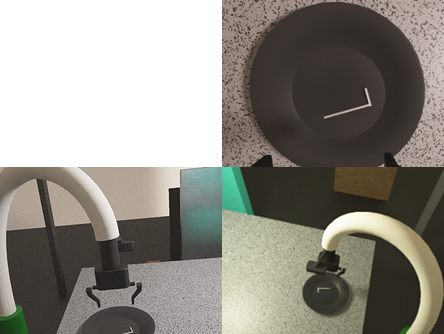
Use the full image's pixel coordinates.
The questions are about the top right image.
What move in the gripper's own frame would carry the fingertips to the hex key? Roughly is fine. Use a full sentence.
Your fingertips get to the hex key if you move the hand 1 cm to the right, 1 cm up and 10 cm forward.

